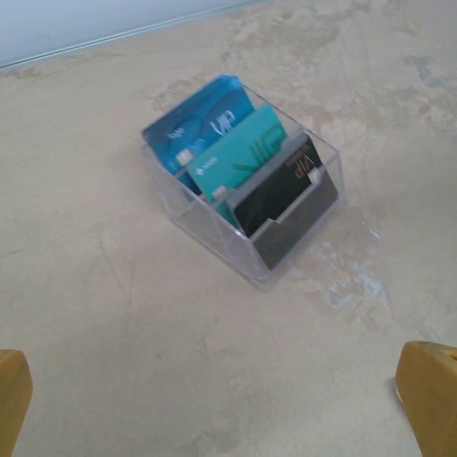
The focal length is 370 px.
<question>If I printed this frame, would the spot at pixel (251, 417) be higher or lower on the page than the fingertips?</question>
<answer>lower</answer>
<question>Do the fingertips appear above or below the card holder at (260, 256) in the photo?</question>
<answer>below</answer>
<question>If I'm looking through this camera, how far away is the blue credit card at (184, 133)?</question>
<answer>26.2 centimetres</answer>
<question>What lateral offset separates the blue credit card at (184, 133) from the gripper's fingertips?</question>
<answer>1.8 centimetres left</answer>
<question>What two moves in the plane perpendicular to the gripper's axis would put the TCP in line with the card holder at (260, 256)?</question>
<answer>3.3 centimetres right / 5.3 centimetres down</answer>
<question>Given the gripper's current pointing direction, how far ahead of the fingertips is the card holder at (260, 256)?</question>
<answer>14.2 centimetres</answer>
